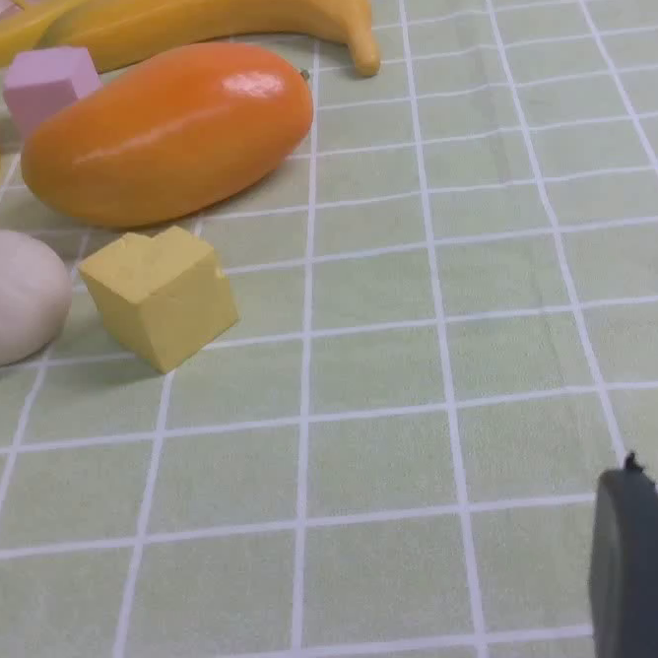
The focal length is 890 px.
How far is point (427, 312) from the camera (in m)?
0.318
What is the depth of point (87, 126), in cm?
35.0
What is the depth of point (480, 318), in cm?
31.2
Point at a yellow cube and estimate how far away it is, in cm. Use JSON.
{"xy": [156, 280], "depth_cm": 29.4}
